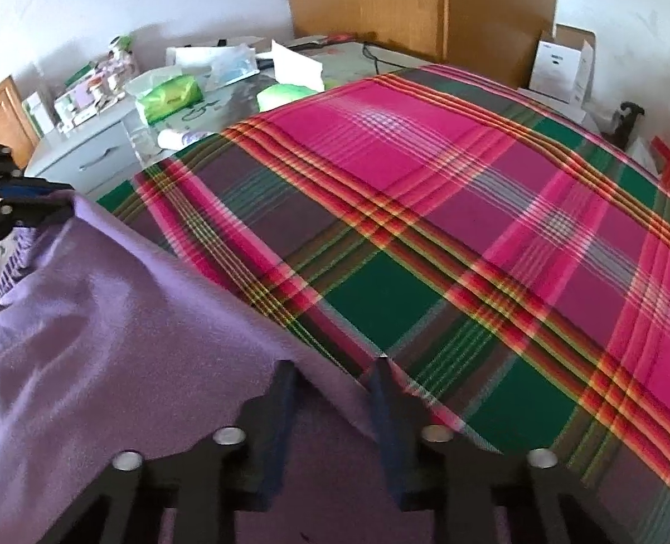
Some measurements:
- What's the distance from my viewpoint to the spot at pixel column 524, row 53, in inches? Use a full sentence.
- From where the picture was taken, the spot at pixel column 524, row 53 is about 30.7 in away.
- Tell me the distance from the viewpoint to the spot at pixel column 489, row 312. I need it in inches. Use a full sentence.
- The depth of the spot at pixel column 489, row 312 is 5.3 in.
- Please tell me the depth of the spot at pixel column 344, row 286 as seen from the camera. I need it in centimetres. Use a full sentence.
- Measured from the camera, the spot at pixel column 344, row 286 is 15.0 cm away.
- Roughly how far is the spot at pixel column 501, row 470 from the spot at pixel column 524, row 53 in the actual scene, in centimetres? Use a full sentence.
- The spot at pixel column 524, row 53 lies at a distance from the spot at pixel column 501, row 470 of about 115.2 cm.
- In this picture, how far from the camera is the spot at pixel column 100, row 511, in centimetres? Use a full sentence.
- The distance between the lens and the spot at pixel column 100, row 511 is 4.7 cm.
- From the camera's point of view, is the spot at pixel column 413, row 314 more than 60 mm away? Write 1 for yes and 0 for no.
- 1
